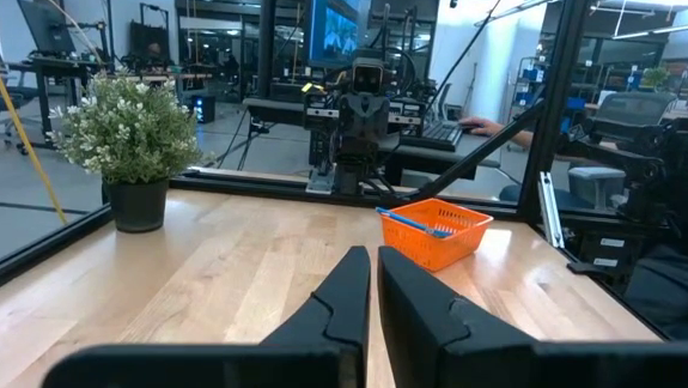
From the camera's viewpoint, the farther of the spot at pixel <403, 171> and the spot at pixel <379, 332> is the spot at pixel <403, 171>.
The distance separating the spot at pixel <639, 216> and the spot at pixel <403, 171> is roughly 560mm.
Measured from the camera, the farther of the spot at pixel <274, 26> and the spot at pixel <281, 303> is the spot at pixel <274, 26>.
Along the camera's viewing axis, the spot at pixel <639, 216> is 775mm out.
